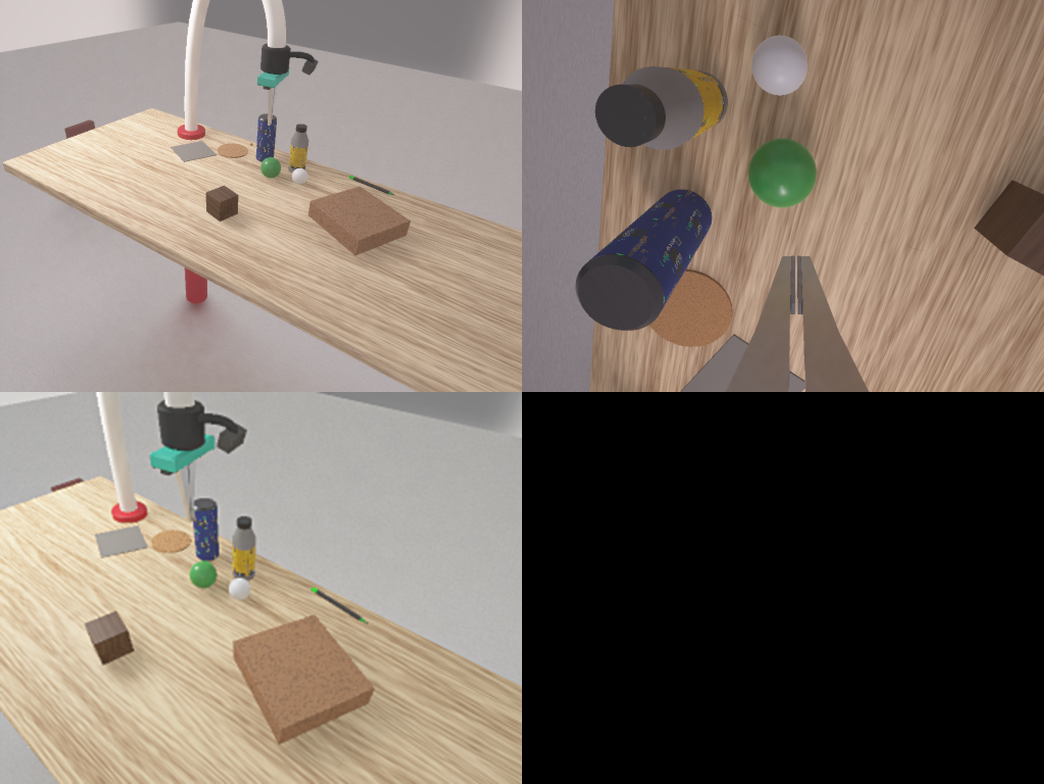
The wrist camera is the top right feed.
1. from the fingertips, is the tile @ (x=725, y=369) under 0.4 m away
yes
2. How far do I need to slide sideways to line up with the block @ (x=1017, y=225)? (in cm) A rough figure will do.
18 cm to the right
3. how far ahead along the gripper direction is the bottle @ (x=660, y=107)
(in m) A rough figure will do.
0.03 m
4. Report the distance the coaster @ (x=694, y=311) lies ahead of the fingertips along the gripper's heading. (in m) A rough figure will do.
0.16 m
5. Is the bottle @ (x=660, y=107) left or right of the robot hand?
left
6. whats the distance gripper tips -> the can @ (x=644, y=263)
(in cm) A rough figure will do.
10 cm
